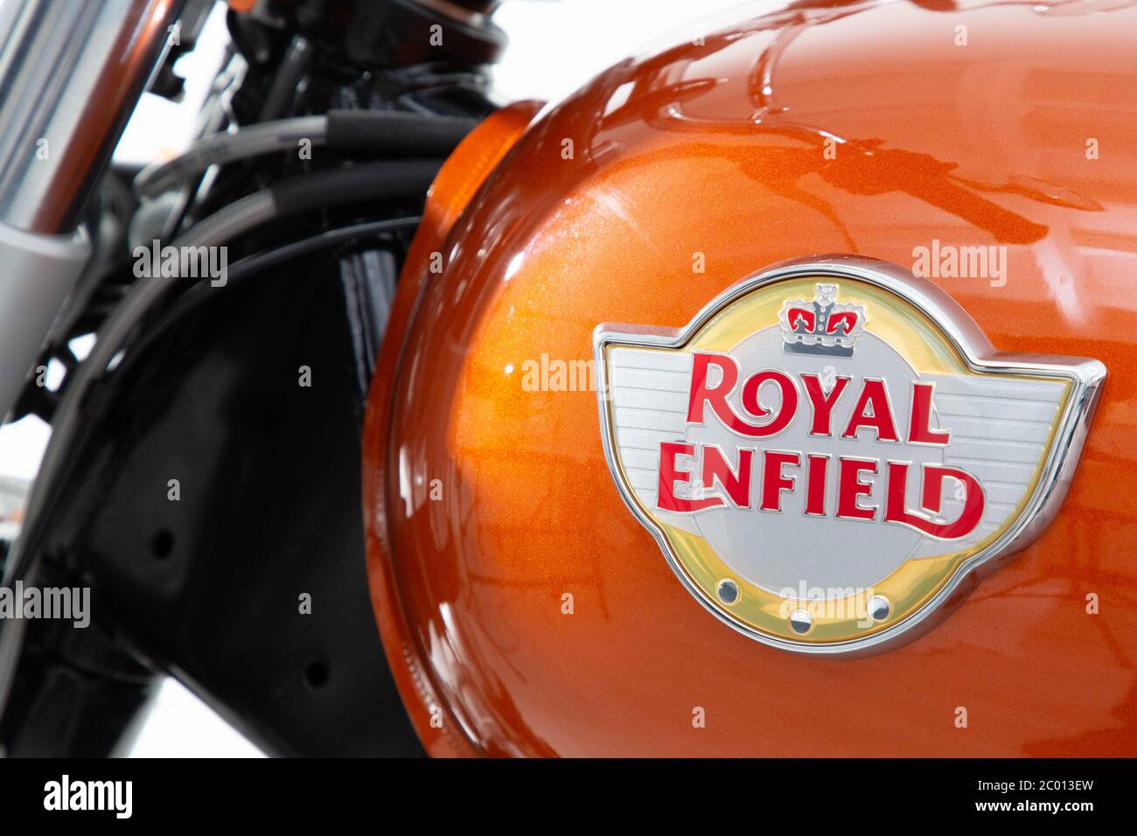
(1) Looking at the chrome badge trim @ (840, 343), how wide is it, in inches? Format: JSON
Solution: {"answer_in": 4.7}
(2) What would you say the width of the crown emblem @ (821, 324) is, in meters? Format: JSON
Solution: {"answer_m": 0.021}
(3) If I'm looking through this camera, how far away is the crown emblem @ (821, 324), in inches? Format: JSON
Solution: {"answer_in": 18.3}
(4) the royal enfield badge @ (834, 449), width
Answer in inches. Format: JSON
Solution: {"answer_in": 4.7}
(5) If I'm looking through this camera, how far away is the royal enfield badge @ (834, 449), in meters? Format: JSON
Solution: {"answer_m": 0.467}
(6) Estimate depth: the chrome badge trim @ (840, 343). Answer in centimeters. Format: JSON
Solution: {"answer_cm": 46.3}
